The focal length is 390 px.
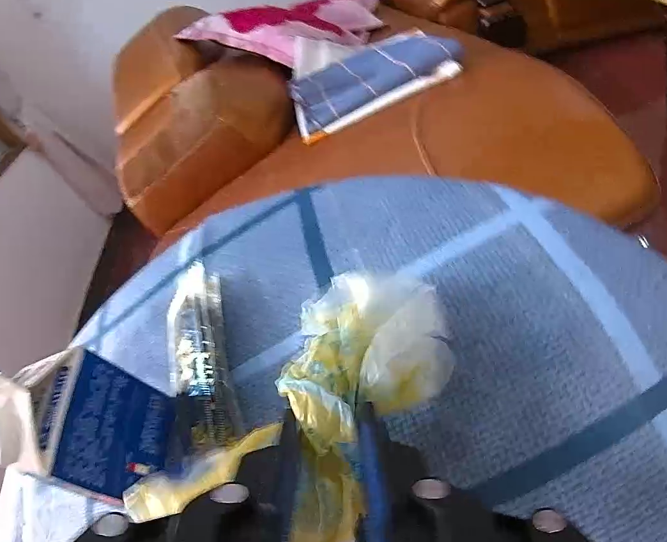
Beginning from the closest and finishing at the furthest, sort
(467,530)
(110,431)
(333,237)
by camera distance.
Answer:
(467,530)
(110,431)
(333,237)

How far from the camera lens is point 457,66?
716 millimetres

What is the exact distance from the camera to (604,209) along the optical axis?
19.13 inches

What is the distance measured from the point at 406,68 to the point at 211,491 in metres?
0.850

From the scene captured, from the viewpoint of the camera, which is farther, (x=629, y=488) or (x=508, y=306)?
(x=508, y=306)

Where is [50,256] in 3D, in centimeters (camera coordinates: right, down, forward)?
(-136.7, -11.6, 156.8)

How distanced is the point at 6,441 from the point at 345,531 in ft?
0.546

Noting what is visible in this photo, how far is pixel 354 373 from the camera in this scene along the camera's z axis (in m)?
0.129

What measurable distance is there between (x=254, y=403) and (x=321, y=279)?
73 millimetres

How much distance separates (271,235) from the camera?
254 millimetres

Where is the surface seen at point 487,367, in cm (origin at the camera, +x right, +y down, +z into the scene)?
(5.9, 3.6, 14.1)

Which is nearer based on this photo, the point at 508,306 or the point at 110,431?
the point at 508,306

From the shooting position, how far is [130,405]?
0.188 metres

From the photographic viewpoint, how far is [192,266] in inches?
10.09

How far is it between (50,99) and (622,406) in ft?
8.621

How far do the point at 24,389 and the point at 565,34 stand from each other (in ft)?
6.070

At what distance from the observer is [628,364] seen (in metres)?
0.111

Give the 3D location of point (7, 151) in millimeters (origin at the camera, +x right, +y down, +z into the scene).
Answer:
(-1691, -703, 1489)

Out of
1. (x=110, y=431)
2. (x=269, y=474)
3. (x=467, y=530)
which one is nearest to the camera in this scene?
(x=467, y=530)

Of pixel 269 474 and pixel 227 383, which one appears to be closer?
pixel 269 474

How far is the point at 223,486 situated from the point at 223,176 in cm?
88.3

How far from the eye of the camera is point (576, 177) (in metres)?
0.503

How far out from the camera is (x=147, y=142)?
0.848 m
